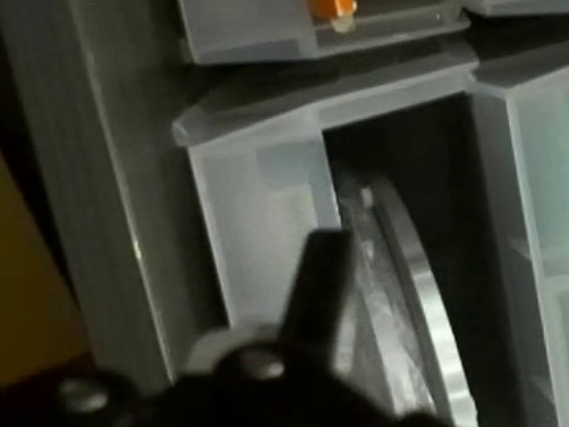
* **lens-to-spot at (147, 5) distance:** 38.8 cm
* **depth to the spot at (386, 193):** 40.9 cm
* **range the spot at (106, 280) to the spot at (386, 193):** 12.5 cm
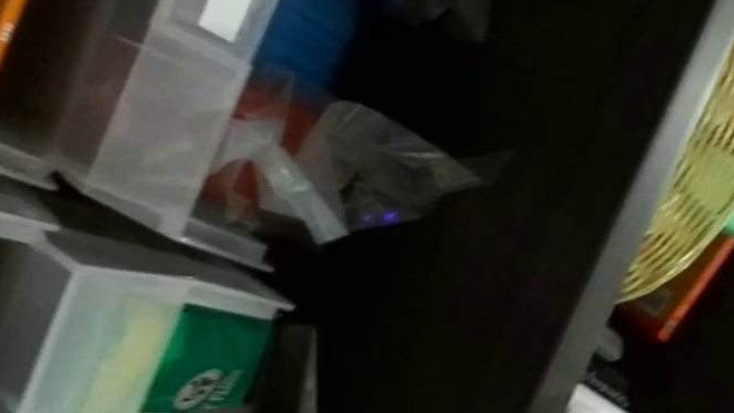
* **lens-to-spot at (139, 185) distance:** 38.2 cm
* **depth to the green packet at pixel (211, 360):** 44.8 cm
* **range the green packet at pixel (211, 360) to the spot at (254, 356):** 4.2 cm
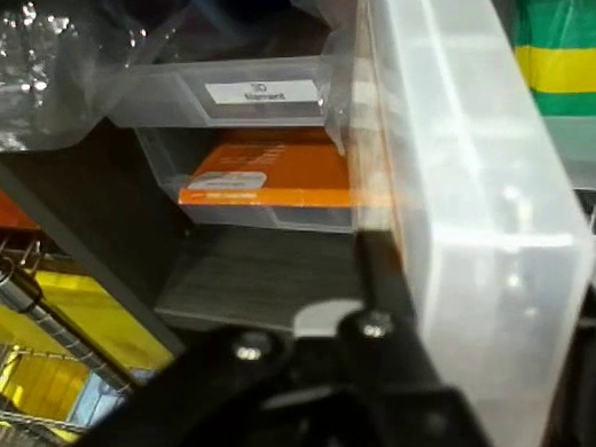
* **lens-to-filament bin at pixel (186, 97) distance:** 55.2 cm
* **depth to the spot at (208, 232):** 69.8 cm
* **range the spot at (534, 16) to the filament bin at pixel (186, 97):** 23.9 cm
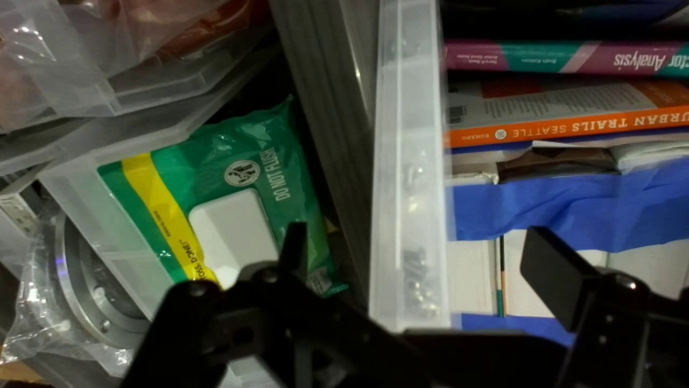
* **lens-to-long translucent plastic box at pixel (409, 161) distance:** 14.0 cm
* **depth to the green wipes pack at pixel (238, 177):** 33.6 cm
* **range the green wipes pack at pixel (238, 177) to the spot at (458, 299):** 21.9 cm
